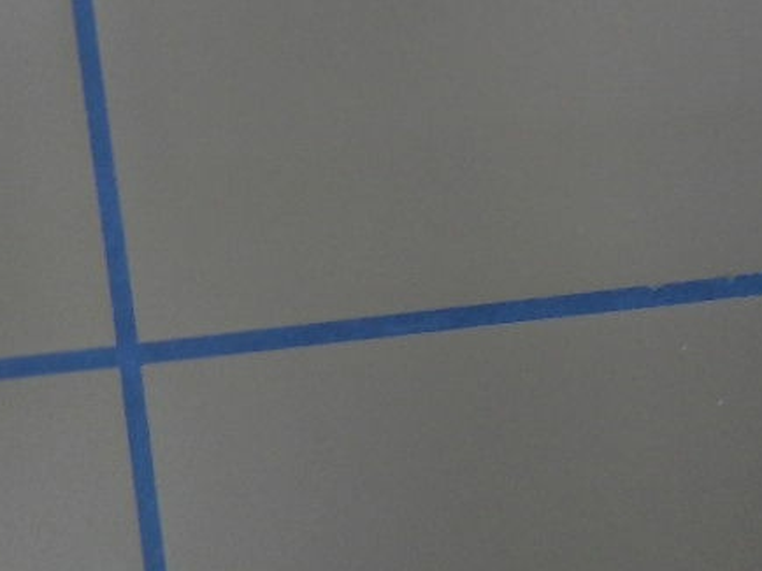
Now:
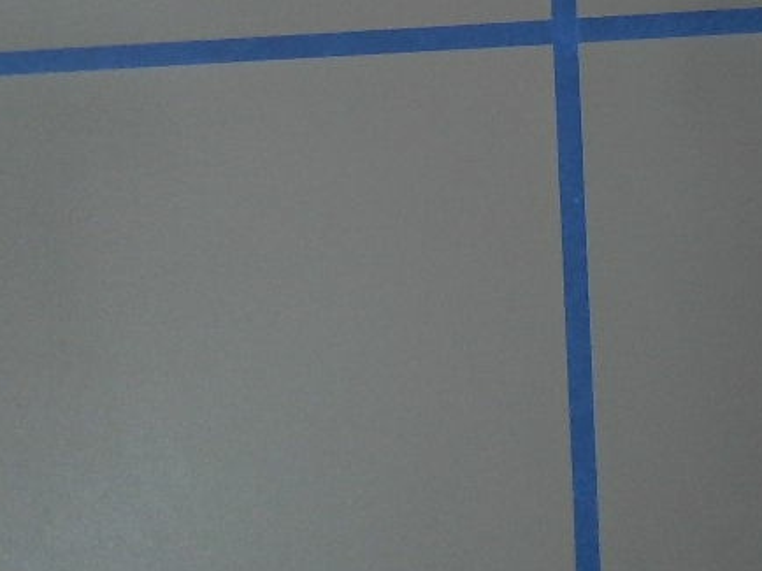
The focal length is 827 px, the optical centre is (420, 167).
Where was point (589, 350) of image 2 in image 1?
out of view
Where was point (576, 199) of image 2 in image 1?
[161, 513]
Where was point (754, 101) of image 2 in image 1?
[305, 415]
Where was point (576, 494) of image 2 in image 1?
out of view
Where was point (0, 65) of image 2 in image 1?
out of view
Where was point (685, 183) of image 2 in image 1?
[253, 492]
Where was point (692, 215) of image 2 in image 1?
[262, 521]
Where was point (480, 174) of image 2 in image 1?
[75, 496]
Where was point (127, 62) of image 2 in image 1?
out of view
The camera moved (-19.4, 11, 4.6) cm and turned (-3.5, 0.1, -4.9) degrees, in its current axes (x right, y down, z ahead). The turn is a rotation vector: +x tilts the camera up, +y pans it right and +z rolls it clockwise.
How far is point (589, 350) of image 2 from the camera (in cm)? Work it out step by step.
Same point in image 1: out of view, so can't triangulate
Depth: about 34.0 cm
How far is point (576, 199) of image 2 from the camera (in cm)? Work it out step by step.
Same point in image 1: (161, 513)
Lens distortion: small
Corrected for the turn = (161, 513) rotated by (3.5, -0.1, 4.9) degrees = (139, 433)
Shift in x = 139 - 576 = -437 px
Pixels from centre = 139 - 420 = -281 px
Depth = (focal length * move right - pixels from centre * move ahead) / shift = (827 * (-19.4) - (-281) * 4.6) / (-437) = (-16043.8 - (-1292.6)) / (-437) = -14751.2 / (-437) = 33.8 cm
